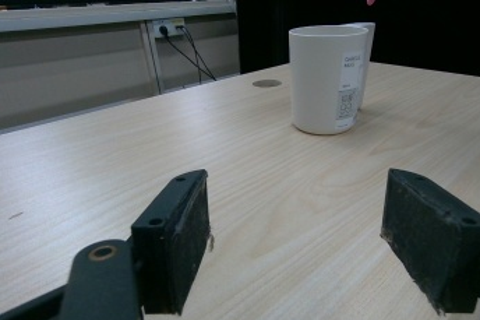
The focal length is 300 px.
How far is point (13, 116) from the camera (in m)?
1.196
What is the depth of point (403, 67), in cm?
56.0
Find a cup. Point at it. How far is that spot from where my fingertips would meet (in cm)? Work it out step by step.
Where the fingertips would meet: pixel (298, 187), depth ≈ 11.4 cm
Cup: pixel (328, 46), depth ≈ 26.3 cm
Ahead = object depth - fingertip depth = 26.3 - 11.4 = 14.9 cm
Right of the fingertips ≈ 4.0 cm
Down from the fingertips ≈ -11.3 cm
Straight-line distance = √(ahead² + right² + down²) = √(14.9² + 4.0² + (-11.3)²) = 19.1 cm
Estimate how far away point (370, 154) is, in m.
0.275
